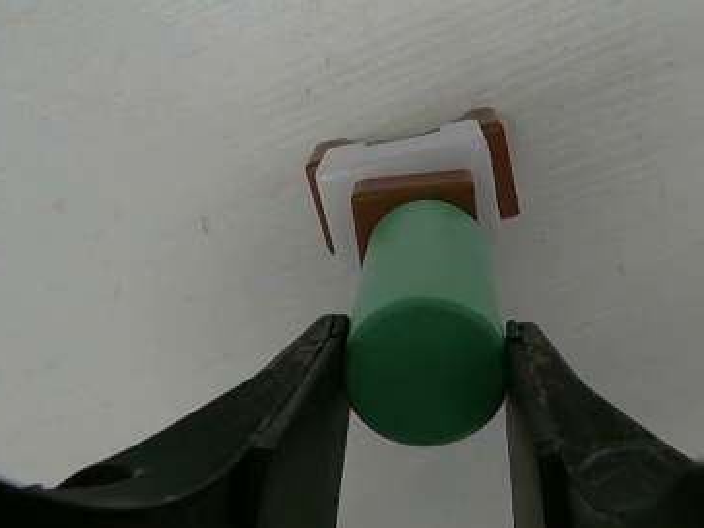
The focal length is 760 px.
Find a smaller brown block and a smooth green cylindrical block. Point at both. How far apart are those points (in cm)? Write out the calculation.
Smaller brown block: pixel (379, 195), depth: about 18.4 cm
Smooth green cylindrical block: pixel (425, 346), depth: about 13.1 cm
Gap across the image: about 3.3 cm
Depth gap = 18.4 - 13.1 = 5.3 cm
Straight-line distance = sqrt(gap across the image^2 + depth gap^2) = sqrt(3.3^2 + 5.3^2) = 6.2 cm
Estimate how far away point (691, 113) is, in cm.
25.4
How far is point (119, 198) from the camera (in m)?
0.254
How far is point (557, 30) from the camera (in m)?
0.242
